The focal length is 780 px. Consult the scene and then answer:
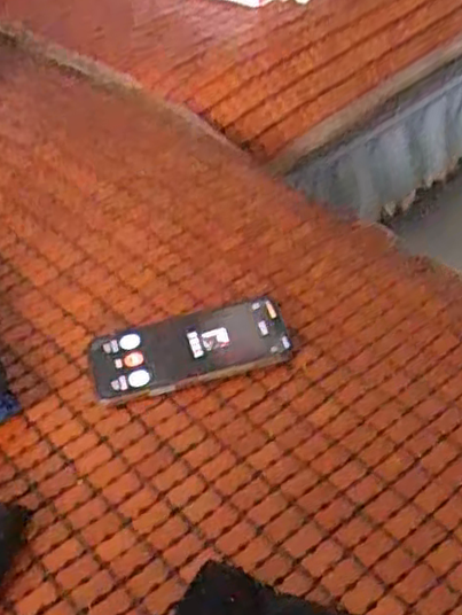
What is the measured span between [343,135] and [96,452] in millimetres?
707

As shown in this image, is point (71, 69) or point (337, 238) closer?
point (337, 238)

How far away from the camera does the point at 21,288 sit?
746mm

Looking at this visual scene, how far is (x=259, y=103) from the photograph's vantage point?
3.445 ft

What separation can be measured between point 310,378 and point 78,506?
20.2cm

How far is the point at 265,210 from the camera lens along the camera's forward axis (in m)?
0.80

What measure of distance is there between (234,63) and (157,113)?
0.14m

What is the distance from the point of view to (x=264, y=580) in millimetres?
483

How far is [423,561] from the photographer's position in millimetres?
486

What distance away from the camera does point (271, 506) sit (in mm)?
525

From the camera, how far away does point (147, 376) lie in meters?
0.62

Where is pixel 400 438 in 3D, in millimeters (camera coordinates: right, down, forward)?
(125, 96, 562)

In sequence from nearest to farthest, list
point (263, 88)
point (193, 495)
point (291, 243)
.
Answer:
point (193, 495) → point (291, 243) → point (263, 88)

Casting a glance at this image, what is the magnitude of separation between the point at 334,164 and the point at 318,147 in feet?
0.21

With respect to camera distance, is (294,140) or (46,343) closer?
(46,343)

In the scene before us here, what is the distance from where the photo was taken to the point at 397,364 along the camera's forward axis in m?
0.62

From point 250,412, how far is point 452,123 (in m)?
0.91

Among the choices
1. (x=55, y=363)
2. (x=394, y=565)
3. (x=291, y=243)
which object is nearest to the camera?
(x=394, y=565)

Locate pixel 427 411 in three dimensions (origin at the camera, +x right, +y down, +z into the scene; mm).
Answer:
(148, 78, 580)

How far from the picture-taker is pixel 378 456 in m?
0.55

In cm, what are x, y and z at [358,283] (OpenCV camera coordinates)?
(11.4, -2.1, 70.2)

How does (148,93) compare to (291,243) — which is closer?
(291,243)

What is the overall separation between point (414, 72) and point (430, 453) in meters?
0.78
